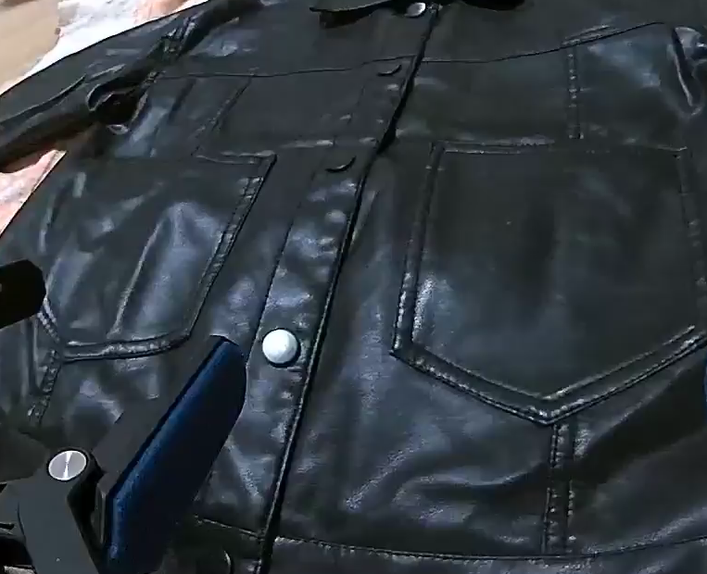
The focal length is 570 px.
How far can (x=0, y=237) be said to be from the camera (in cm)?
33.8

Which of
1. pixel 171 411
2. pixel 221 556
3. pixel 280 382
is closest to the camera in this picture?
pixel 171 411

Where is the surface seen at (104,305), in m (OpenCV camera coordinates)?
(-0.131, 0.014, 0.277)

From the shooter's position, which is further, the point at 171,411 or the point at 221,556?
the point at 221,556

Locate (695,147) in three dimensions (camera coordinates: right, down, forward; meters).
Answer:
(0.169, -0.066, 0.239)

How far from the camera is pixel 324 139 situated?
0.33 meters

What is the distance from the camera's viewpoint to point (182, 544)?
19.7 centimetres

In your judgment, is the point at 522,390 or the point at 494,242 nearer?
the point at 522,390

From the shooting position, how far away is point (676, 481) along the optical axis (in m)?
0.16

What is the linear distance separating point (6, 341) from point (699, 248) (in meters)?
0.35

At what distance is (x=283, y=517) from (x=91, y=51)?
50.7cm

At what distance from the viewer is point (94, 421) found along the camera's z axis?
0.23 metres

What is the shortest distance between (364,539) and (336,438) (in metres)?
0.04

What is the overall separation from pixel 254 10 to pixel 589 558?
0.50 m

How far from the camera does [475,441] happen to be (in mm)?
193

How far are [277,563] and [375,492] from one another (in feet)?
0.15

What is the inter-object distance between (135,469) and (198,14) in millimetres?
484

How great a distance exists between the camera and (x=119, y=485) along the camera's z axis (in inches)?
3.09

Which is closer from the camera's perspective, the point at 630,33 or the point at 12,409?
the point at 12,409

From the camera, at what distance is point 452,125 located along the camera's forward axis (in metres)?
0.31

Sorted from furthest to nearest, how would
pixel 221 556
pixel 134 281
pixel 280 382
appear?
pixel 134 281 > pixel 280 382 > pixel 221 556

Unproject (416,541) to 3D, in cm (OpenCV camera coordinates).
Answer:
(1.7, 8.7, 17.9)

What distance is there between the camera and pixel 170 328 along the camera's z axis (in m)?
0.26
